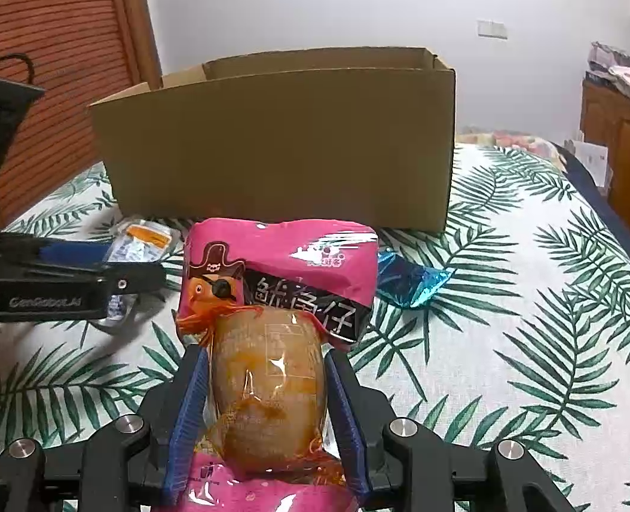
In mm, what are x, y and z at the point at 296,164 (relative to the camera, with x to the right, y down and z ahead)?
(-13, -68, 267)

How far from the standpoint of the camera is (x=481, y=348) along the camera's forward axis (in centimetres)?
18.3

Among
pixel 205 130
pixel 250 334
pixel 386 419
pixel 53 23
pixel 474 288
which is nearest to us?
pixel 386 419

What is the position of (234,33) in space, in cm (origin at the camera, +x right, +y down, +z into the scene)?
(-42.7, -130.2, 183.0)

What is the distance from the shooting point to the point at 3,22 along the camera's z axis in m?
0.515

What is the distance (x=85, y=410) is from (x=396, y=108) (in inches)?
10.30

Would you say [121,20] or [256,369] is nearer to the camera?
[256,369]

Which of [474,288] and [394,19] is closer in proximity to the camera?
[474,288]

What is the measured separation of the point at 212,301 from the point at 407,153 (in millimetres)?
179

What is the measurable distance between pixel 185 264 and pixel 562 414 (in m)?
0.190

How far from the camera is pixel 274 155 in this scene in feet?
0.874

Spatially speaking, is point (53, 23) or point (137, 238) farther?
point (53, 23)

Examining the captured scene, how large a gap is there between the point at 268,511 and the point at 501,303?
18.7 centimetres

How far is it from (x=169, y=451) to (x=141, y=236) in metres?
0.196

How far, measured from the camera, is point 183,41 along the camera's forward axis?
1.883 meters

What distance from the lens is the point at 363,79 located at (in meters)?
0.218

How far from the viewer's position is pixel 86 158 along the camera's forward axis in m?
0.914

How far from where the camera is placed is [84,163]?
905mm

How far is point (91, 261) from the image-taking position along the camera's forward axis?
225mm

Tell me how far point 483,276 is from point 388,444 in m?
0.186

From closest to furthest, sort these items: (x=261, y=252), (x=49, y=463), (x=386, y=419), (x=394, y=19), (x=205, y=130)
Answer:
1. (x=49, y=463)
2. (x=386, y=419)
3. (x=261, y=252)
4. (x=205, y=130)
5. (x=394, y=19)

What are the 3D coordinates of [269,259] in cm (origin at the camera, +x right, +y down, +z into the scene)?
(-1.6, 0.1, 12.8)

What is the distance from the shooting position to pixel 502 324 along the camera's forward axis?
0.640ft
